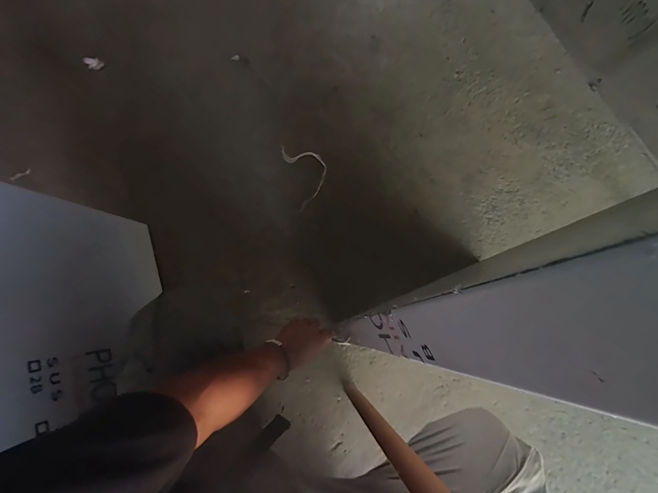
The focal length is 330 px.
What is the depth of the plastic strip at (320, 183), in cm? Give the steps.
Opposite edges: (281, 145), (300, 211)
True size ~ 18.1 cm
Size in the image = sqrt((300 - 281)**2 + (211 - 145)**2) = 69 px
Depth = focal length * true size / size in the image = 330 * 18.1 / 69 = 86.6 cm
